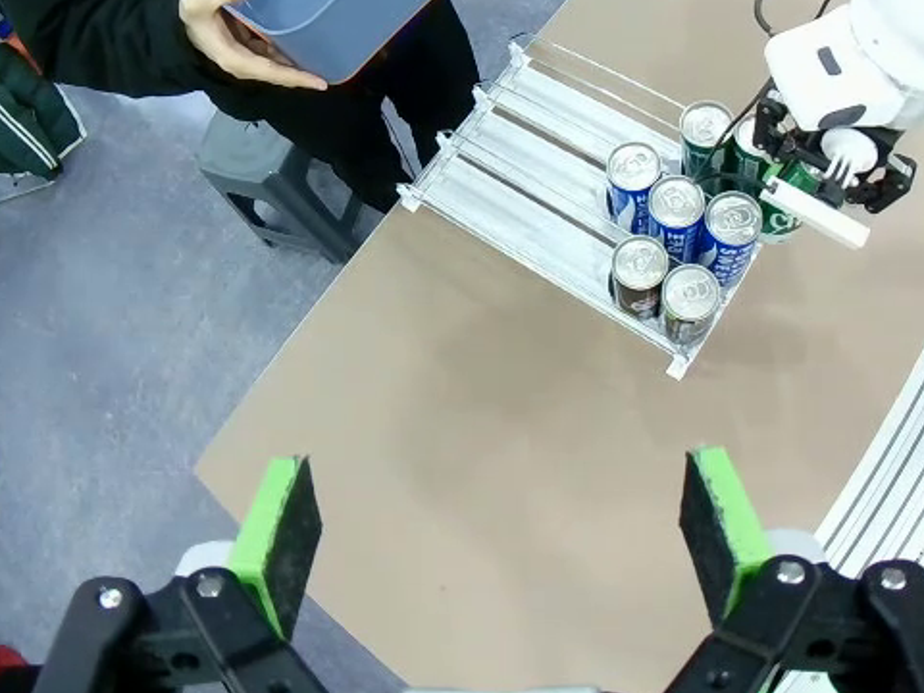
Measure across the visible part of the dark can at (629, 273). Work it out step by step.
Real size: about 4.5 cm
Endpoints: (612, 270), (660, 281)
Size in the image = sqrt((660 - 612)^2 + (281 - 270)^2) = 49 px
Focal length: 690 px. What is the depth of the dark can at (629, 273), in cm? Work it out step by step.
Distance from the camera = focal length * real size / size in the image = 690 * 4.5 / 49 = 63.4 cm
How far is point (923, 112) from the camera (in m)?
0.390
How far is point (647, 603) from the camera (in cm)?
62.1
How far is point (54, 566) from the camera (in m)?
1.638
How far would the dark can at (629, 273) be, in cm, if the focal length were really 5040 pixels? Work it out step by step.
Distance from the camera = focal length * real size / size in the image = 5040 * 4.5 / 49 = 462.9 cm
